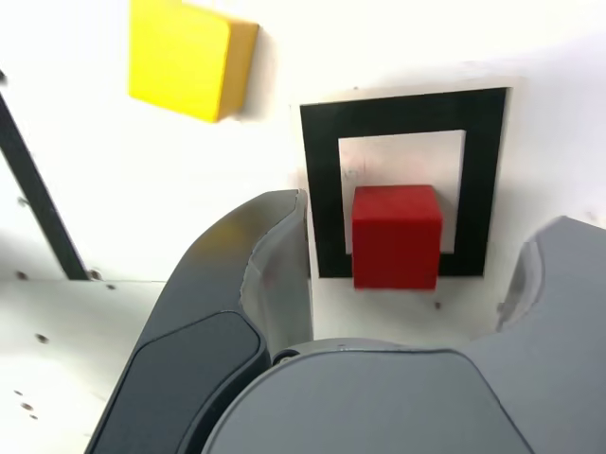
(1) If the image were rotated a full 360 degrees, which side would the straight black strip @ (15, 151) be on, left or right?
Solution: left
(2) If the wrist camera were aimed at the yellow block @ (190, 51), which way should it pan to aim at the straight black strip, right or left?
Solution: left
(3) If the red cube @ (396, 219) is the target, which direction of camera turn would correct the aim, left or right?
Solution: right
(4) After rotating this photo by 180 degrees, is the red cube @ (396, 219) to the left or right of the yellow block @ (190, 51)?
Solution: left
